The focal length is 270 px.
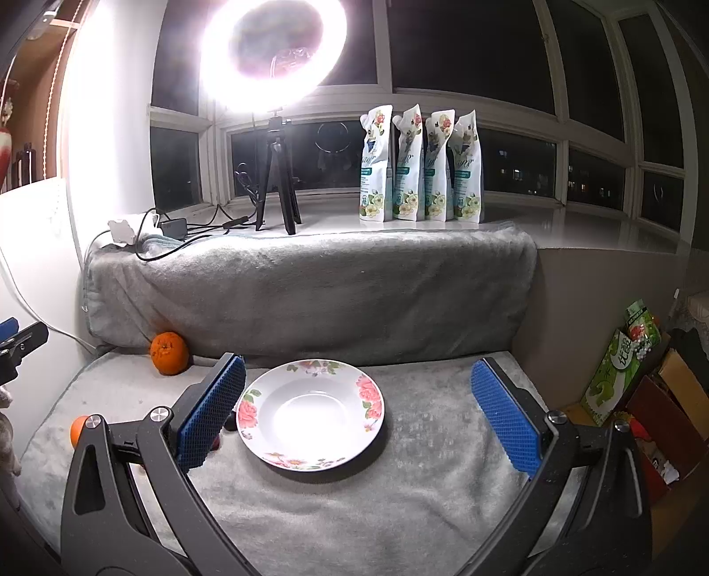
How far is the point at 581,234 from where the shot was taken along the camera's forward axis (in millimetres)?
469

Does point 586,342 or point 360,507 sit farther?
point 586,342

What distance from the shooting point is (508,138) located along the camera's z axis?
976mm

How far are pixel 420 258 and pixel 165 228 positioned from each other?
451mm

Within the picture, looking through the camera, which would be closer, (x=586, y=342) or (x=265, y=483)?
(x=265, y=483)

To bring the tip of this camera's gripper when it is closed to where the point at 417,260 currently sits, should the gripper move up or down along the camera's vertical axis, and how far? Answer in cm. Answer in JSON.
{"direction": "up", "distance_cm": 6.1}

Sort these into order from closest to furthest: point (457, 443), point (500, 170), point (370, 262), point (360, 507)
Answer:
point (360, 507)
point (457, 443)
point (370, 262)
point (500, 170)

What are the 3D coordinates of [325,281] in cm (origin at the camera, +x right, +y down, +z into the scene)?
(-4.0, 0.3, 35.5)

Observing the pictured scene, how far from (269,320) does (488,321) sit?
1.072ft

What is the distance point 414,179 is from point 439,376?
1.140ft

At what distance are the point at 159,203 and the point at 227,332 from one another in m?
0.681

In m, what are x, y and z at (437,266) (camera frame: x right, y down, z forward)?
(0.109, -0.017, 0.355)

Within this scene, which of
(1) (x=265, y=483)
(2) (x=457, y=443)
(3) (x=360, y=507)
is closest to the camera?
(3) (x=360, y=507)

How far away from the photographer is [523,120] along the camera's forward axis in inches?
35.57

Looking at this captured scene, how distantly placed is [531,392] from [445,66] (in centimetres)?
119.6

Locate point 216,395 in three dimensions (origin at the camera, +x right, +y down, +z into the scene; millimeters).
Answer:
(-50, 41, 82)

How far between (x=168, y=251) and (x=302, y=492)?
389 millimetres

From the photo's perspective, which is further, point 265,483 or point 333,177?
point 333,177

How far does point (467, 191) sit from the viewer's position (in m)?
0.489

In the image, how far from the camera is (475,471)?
0.217 metres

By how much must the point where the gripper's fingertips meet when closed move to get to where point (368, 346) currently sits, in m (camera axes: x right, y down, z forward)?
(0.017, 0.063, 0.270)

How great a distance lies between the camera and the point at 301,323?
0.373 meters

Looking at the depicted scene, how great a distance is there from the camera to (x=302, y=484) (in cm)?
22.3

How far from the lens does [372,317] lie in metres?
0.379

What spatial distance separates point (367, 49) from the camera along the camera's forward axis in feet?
2.638

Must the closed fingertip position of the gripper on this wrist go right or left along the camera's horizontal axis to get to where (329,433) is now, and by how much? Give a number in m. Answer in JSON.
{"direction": "left", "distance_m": 0.032}

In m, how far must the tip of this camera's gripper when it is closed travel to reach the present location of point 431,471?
0.212
